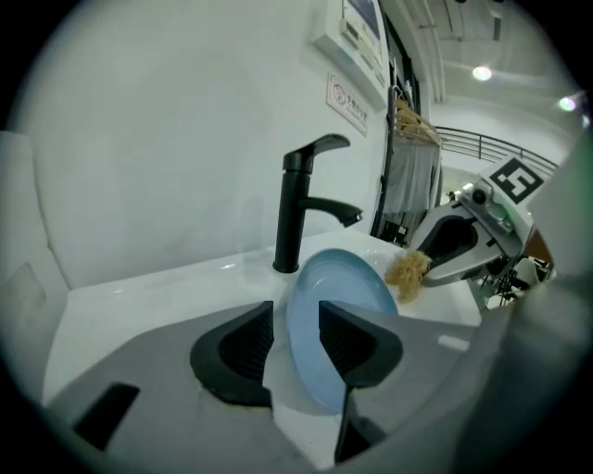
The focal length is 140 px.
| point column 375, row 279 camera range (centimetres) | 24.3 |
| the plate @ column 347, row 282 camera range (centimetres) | 24.0 |
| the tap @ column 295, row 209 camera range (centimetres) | 19.4 |
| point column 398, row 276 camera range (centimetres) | 11.7 |
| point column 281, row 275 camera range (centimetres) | 23.0 |
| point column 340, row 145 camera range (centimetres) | 13.2 |
